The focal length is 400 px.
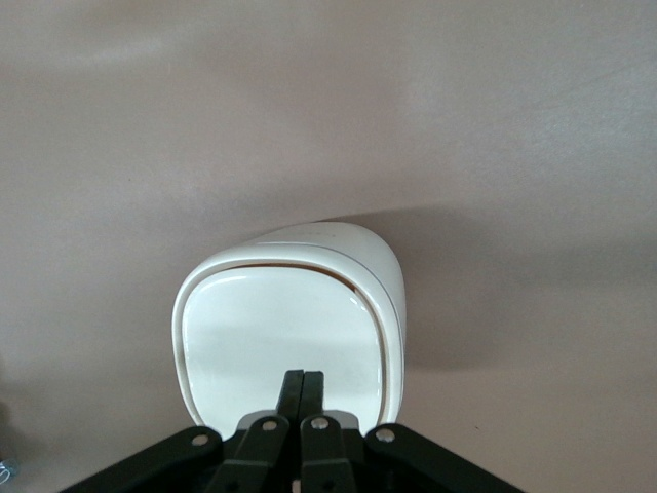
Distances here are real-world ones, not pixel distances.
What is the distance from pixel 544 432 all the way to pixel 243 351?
27.8 cm

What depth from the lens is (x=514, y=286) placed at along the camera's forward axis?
316 millimetres

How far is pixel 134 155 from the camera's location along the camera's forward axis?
36.6 centimetres

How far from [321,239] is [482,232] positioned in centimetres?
15.0

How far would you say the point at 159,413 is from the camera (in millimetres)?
420

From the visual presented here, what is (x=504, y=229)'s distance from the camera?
1.015 ft

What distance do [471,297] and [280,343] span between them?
184mm

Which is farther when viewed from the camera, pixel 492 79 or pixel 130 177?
pixel 130 177

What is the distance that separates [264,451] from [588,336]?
30.8cm

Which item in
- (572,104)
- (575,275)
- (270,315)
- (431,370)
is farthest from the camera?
(431,370)

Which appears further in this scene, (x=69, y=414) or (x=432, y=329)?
(x=69, y=414)

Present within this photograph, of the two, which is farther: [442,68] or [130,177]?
[130,177]

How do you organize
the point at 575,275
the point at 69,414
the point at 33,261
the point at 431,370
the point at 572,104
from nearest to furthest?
the point at 572,104
the point at 575,275
the point at 431,370
the point at 33,261
the point at 69,414

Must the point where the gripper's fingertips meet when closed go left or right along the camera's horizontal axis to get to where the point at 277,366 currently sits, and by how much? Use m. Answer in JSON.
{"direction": "left", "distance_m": 0.020}

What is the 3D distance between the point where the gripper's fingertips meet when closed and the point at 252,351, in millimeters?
68

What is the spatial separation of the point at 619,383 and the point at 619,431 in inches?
1.69

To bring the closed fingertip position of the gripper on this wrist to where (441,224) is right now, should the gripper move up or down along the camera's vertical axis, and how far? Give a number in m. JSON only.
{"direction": "up", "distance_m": 0.072}

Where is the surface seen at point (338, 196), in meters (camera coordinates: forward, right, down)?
(0.333, 0.004, -0.042)

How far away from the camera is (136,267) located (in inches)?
15.37

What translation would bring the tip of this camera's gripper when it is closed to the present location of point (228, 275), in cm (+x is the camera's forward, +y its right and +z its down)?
(5.1, -4.5, -3.8)

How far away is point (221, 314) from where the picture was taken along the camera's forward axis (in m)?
0.212

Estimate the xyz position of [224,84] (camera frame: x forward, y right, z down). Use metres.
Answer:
(0.334, -0.092, -0.138)

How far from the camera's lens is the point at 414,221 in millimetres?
323

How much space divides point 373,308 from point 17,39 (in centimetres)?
42.4

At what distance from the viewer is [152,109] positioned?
0.353 m

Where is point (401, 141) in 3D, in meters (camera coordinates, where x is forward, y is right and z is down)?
(0.313, 0.054, -0.084)

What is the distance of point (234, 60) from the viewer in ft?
1.076
